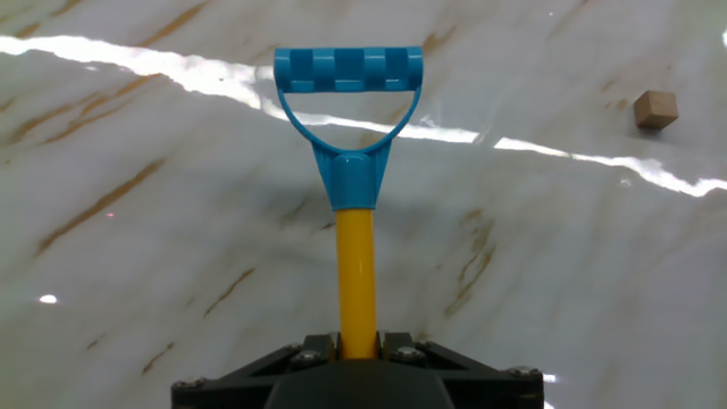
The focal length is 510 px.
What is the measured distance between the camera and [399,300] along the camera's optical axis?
0.31 meters

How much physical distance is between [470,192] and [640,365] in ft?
0.47

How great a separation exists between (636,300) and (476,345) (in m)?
0.11

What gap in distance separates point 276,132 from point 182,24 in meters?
0.11

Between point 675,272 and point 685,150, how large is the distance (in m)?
0.09

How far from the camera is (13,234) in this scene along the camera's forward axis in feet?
0.99

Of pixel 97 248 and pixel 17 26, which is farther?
pixel 17 26

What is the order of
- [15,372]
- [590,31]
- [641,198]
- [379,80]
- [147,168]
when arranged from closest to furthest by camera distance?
[379,80]
[15,372]
[147,168]
[641,198]
[590,31]

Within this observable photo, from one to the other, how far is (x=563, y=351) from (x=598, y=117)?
0.543ft

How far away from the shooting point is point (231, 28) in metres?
0.36

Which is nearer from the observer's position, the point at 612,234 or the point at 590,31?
the point at 612,234

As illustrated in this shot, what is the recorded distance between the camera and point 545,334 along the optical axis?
0.31m

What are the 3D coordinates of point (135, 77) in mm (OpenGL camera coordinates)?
(-154, 81, -343)

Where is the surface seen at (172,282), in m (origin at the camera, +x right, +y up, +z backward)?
(-0.113, -0.048, -0.300)

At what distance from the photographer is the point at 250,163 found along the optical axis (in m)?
0.33

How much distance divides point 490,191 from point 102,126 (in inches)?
9.96

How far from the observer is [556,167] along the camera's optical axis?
0.35m

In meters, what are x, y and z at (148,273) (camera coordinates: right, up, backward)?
(-0.128, -0.043, -0.300)

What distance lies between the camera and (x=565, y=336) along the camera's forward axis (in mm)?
310

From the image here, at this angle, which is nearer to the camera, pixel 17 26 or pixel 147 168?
pixel 147 168

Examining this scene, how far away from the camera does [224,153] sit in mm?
330

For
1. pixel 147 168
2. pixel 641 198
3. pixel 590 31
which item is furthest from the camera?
pixel 590 31

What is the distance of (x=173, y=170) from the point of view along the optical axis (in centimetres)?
32.3
